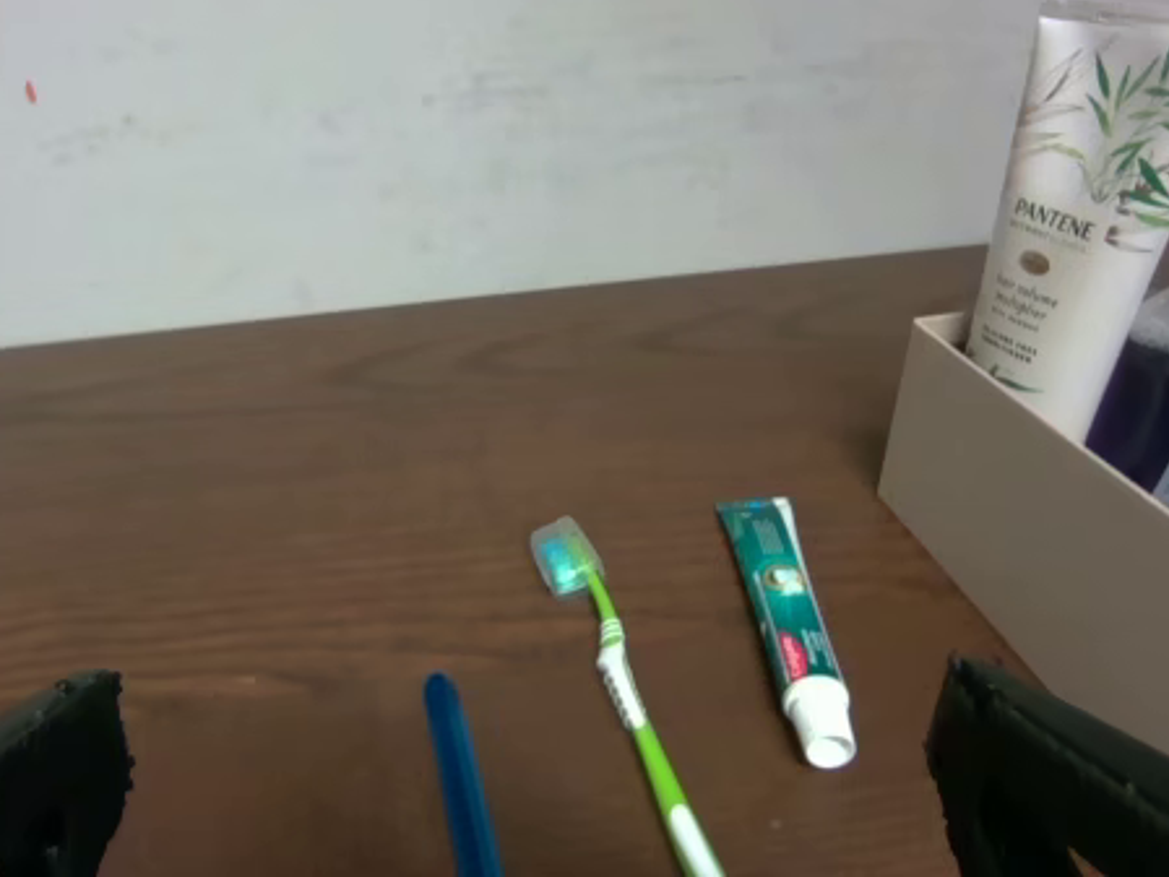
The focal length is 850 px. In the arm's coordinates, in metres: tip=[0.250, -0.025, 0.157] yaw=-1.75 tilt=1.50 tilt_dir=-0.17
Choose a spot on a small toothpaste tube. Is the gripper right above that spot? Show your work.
Small toothpaste tube: pixel (756, 521)
Where the gripper would land: below the picture
Offset right in the picture ≈ 0.101 m
Offset up in the picture ≈ 0.229 m
Picture right, in the arm's axes = (cos(yaw), sin(yaw)) = (cos(-1.75), sin(-1.75)) = (-0.178, -0.984)
Picture up, in the arm's axes = (-sin(yaw), cos(yaw)) = (0.984, -0.178)
Move = offset right × picture right + offset up × picture up = 0.101 × (-0.178, -0.984) + 0.229 × (0.984, -0.178) = (0.207, -0.140) m
Target = tip + move = (0.250, -0.025) + (0.207, -0.140) = (0.457, -0.165) m
Length of the move = √(0.207² + (-0.140)²) = 0.250 m
Lined up (within 0.02 m)? 0.250 ≥ 0.02, so no
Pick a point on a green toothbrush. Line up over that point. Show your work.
Green toothbrush: pixel (566, 555)
Where the gripper would land: below the picture
Offset right in the picture ≈ 0.017 m
Offset up in the picture ≈ 0.218 m
Picture right, in the arm's axes = (cos(yaw), sin(yaw)) = (cos(-1.75), sin(-1.75)) = (-0.178, -0.984)
Picture up, in the arm's axes = (-sin(yaw), cos(yaw)) = (0.984, -0.178)
Move = offset right × picture right + offset up × picture up = 0.017 × (-0.178, -0.984) + 0.218 × (0.984, -0.178) = (0.211, -0.056) m
Target = tip + move = (0.250, -0.025) + (0.211, -0.056) = (0.461, -0.081) m
Length of the move = √(0.211² + (-0.056)²) = 0.218 m
Lined up before moving (within 0.02 m)? 0.218 ≥ 0.02, so no
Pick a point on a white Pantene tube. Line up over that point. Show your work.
White Pantene tube: pixel (1133, 79)
Where the gripper would land: below the picture
Offset right in the picture ≈ 0.194 m
Offset up in the picture ≈ 0.214 m
Picture right, in the arm's axes = (cos(yaw), sin(yaw)) = (cos(-1.75), sin(-1.75)) = (-0.178, -0.984)
Picture up, in the arm's axes = (-sin(yaw), cos(yaw)) = (0.984, -0.178)
Move = offset right × picture right + offset up × picture up = 0.194 × (-0.178, -0.984) + 0.214 × (0.984, -0.178) = (0.176, -0.229) m
Target = tip + move = (0.250, -0.025) + (0.176, -0.229) = (0.426, -0.254) m
Length of the move = √(0.176² + (-0.229)²) = 0.289 m
Lined up before moving (within 0.02 m)? 0.289 ≥ 0.02, so no
